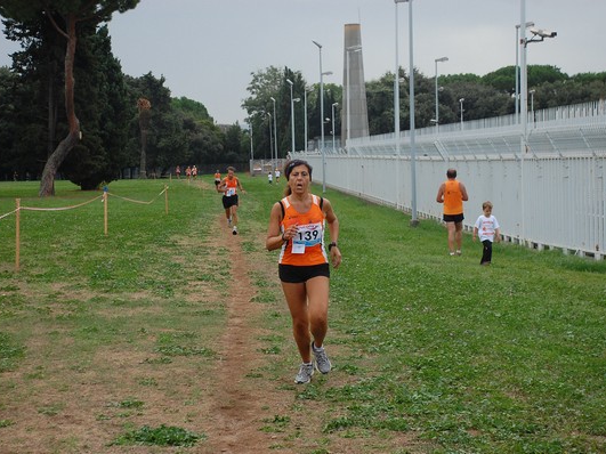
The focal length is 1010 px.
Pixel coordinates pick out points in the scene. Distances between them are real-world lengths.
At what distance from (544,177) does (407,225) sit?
9.59m

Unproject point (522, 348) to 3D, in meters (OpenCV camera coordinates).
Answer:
(2.19, 1.22, 10.13)

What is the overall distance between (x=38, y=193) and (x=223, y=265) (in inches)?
1733

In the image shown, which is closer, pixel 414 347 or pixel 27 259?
pixel 414 347

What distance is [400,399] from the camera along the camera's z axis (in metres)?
8.16

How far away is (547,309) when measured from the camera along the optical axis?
1270 cm

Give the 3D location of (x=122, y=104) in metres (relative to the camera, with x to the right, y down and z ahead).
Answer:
(-12.51, -8.51, 69.77)

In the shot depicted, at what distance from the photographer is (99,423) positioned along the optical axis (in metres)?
7.67

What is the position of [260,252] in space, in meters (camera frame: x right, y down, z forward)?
(-0.96, 0.58, 22.79)

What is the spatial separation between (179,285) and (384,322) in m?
5.22

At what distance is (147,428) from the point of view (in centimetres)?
741

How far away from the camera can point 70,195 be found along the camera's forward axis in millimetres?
58533

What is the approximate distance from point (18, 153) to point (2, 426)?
5275cm

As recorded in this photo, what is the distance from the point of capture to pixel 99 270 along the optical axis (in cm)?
1868

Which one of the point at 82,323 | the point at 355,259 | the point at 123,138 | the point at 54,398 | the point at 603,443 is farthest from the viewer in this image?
the point at 123,138

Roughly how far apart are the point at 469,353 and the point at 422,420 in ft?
8.76

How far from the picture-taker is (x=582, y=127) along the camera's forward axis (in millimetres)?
19830

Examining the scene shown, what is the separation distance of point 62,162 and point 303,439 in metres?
54.7

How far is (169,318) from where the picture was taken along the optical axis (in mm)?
13180

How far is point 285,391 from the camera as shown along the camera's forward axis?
8.75 metres

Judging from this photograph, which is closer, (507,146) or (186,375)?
(186,375)

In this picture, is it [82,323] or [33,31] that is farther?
[33,31]

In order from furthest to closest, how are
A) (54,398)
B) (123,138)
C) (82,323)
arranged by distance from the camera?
(123,138), (82,323), (54,398)
